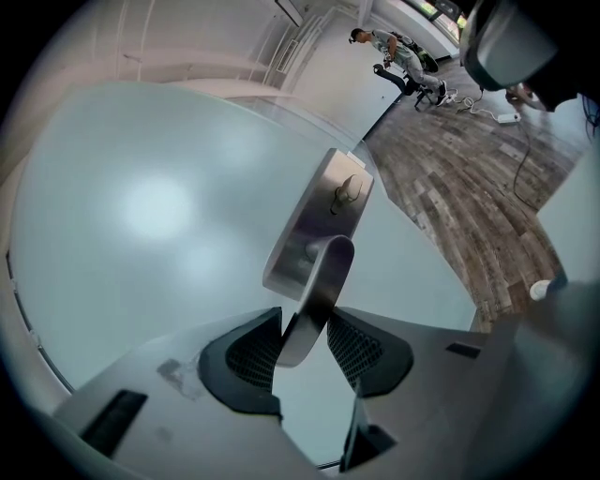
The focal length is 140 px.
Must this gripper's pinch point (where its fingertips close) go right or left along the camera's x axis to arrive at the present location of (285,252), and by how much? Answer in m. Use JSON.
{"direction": "left", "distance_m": 0.023}

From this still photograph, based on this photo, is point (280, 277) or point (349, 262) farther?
point (280, 277)

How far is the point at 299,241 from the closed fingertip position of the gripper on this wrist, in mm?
55

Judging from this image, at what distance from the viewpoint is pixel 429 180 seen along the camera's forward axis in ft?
3.563

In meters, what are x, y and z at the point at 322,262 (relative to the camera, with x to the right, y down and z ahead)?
(0.014, 0.017, 0.096)

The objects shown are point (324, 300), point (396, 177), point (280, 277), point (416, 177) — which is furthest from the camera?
point (396, 177)

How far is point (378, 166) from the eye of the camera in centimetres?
216.9

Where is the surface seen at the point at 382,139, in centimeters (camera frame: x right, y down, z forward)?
(171.4, -211.7, 240.7)

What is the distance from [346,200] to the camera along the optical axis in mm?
136

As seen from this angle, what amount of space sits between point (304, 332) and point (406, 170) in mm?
2142

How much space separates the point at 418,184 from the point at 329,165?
1.706 metres

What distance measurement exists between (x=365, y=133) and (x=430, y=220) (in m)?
3.649

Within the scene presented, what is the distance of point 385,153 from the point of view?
6.889 feet

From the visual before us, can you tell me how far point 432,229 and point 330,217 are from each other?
1.286m

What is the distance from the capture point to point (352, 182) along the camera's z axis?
133 mm

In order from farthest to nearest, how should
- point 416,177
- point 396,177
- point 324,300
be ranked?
point 396,177, point 416,177, point 324,300

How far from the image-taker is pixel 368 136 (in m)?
3.290

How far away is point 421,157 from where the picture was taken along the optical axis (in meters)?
1.287

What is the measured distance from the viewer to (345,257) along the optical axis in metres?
0.099

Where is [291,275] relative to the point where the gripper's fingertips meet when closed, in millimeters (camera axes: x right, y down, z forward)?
(-18, -20, 17)

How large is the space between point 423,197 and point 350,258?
158.2 centimetres

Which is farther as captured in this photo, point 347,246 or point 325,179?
point 325,179

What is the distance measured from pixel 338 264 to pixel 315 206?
0.206 ft

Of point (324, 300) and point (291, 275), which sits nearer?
point (324, 300)

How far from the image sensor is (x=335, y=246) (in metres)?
0.098

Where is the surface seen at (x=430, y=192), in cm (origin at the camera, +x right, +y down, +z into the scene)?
(122.2, -43.8, 103.9)
